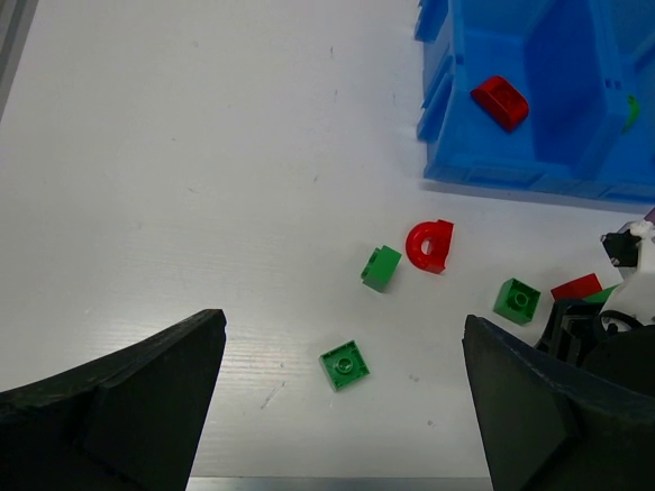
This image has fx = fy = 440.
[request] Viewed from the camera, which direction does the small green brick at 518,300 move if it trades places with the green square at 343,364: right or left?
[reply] left
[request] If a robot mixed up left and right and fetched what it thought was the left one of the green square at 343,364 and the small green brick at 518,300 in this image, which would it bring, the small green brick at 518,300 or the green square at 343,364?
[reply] the small green brick
